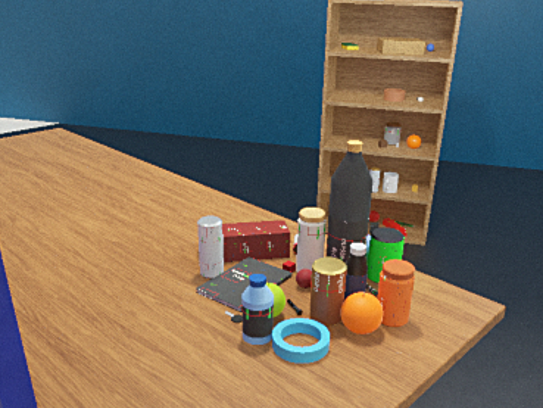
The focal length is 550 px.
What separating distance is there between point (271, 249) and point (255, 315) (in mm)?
342

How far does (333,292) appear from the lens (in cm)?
101.9

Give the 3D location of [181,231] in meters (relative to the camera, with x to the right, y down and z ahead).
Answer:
(-0.236, 0.077, 1.441)

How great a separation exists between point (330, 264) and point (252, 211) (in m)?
0.576

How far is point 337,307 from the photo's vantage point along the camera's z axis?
3.402ft

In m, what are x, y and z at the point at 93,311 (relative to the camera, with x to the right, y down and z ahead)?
(-0.357, 0.218, 1.090)

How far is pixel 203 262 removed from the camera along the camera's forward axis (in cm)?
120.1

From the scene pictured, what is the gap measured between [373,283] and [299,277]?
17.3 centimetres

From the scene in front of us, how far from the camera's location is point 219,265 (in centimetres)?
121.0

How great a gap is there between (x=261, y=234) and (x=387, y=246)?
11.71 inches

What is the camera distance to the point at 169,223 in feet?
4.896

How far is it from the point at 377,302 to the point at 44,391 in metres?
0.596

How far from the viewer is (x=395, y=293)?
39.99 inches

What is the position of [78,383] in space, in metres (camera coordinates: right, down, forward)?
(-0.320, 0.299, 0.892)

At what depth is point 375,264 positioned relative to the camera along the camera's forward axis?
1.188 metres

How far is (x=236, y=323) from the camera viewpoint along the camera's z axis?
105.7cm

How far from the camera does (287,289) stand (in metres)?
1.178
